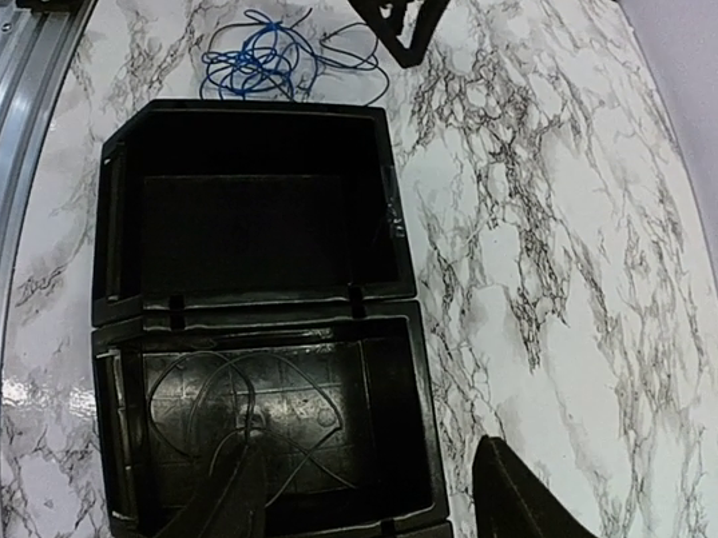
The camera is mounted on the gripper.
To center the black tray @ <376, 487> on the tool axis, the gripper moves 0.5 centimeters to the right and 17.1 centimeters down.
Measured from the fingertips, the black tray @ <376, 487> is 19.9 centimeters away.
